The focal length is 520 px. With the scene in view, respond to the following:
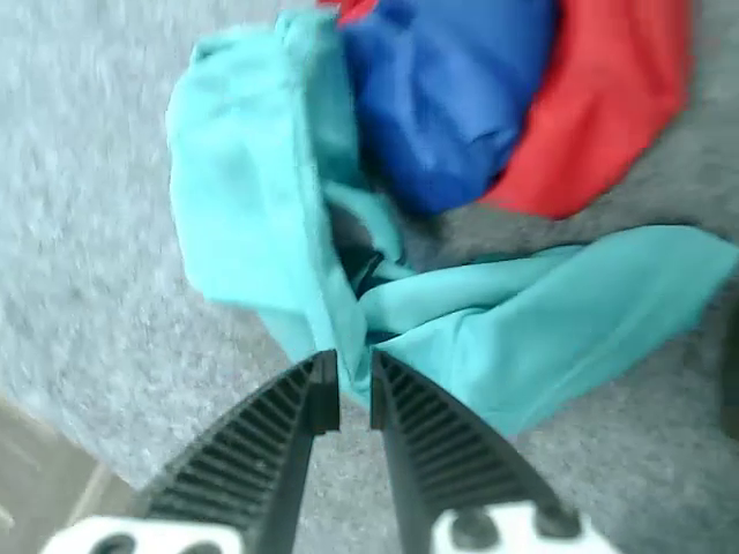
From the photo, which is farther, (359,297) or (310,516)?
(310,516)

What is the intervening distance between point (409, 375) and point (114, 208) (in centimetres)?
23.3

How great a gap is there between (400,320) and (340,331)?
0.110 feet

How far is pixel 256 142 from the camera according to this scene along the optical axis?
0.603ft

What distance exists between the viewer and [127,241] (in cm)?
28.6

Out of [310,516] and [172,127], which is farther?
[310,516]

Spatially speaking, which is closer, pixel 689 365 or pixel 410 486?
pixel 410 486

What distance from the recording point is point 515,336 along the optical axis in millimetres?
198

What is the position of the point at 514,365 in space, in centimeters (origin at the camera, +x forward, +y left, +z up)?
(20.1, -5.7, -3.3)

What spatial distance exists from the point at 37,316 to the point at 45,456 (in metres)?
1.059

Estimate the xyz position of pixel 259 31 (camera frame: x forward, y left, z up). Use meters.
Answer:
(0.193, 0.040, 0.091)

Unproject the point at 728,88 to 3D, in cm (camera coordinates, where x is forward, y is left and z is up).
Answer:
(21.6, -15.0, 7.9)

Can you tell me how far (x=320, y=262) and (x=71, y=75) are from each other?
0.717 ft

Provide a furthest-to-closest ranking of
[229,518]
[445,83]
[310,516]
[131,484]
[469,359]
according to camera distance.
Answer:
[131,484] → [310,516] → [469,359] → [445,83] → [229,518]

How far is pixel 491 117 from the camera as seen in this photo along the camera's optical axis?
6.86 inches

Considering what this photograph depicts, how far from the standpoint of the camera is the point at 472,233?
0.791 feet

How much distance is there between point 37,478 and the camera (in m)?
1.152

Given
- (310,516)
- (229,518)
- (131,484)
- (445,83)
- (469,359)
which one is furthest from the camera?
(131,484)

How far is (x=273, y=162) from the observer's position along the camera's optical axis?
7.14 inches

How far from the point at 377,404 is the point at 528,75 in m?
0.123

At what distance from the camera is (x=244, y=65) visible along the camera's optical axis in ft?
0.612

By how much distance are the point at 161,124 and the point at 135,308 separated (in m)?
0.101

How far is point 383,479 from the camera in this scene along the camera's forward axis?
25.0 cm
